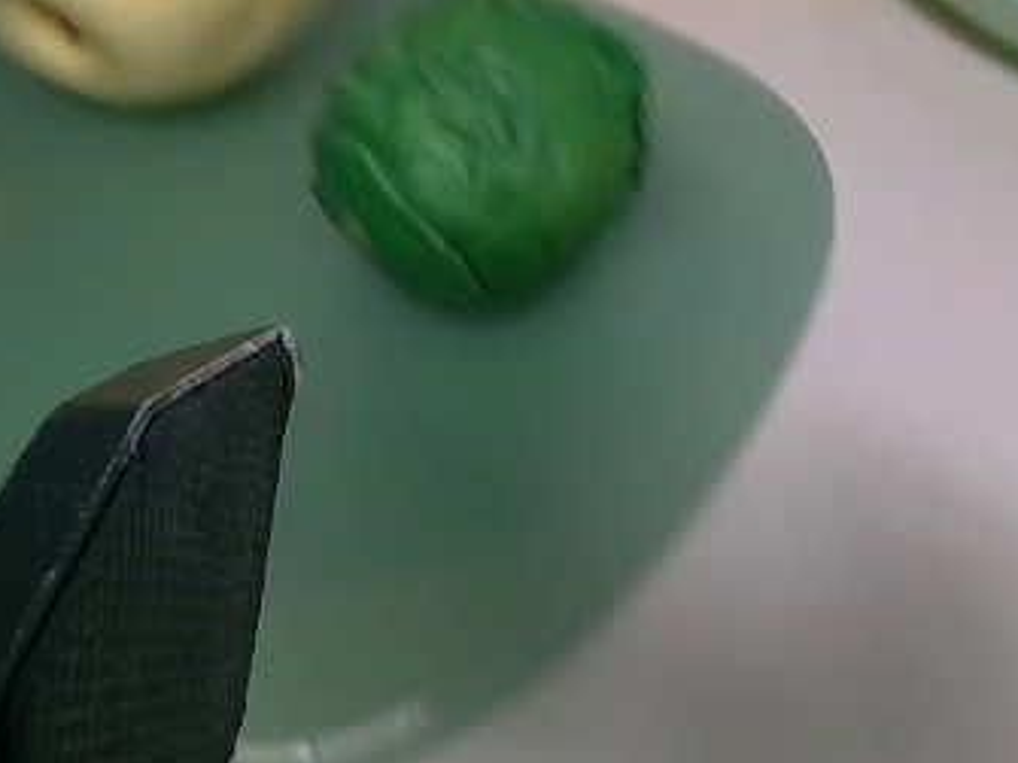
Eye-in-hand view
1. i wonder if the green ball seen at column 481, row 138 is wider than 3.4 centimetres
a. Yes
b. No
a. Yes
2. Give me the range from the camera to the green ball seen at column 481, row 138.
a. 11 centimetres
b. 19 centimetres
b. 19 centimetres
